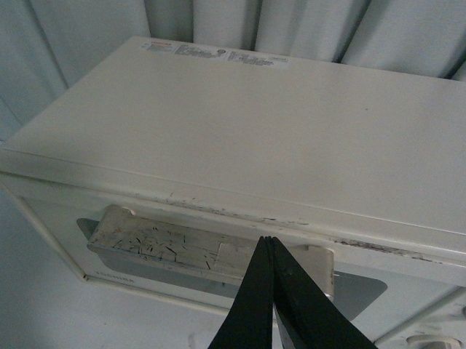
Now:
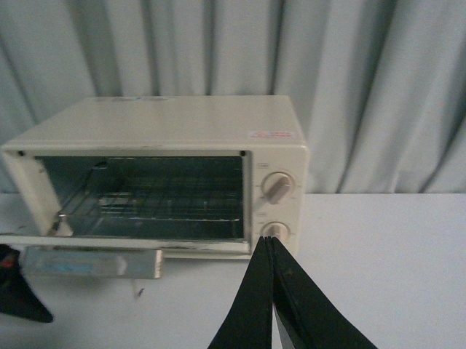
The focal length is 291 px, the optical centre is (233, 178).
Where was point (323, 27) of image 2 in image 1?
out of view
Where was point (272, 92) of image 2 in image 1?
[453, 75]
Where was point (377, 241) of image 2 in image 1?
out of view
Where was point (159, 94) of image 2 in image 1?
[256, 49]
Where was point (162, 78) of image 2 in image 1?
[270, 23]
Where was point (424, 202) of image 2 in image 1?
out of view
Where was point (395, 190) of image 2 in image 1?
out of view
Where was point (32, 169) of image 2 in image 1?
[40, 200]
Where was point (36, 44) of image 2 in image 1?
out of view
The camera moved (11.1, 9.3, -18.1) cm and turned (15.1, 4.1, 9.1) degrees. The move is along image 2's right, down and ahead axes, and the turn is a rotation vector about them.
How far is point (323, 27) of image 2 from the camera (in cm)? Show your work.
Same point in image 1: out of view, so can't triangulate
Depth by eye ~ 41.6 cm
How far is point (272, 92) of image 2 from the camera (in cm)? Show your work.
Same point in image 1: (453, 75)
Lens distortion: small
With the camera's turn undone = (453, 75) rotated by (-15.1, -4.1, -9.1) degrees = (398, 130)
Shift in x = 398 - 272 = 126 px
Pixels from centre = 398 - 233 = 165 px
Depth = (focal length * move right - pixels from centre * move ahead) / shift = (291 * 11.1 - 165 * (-18.1)) / 126 = (3230.1 - (-2986.5)) / 126 = 6216.6 / 126 = 49.3 cm
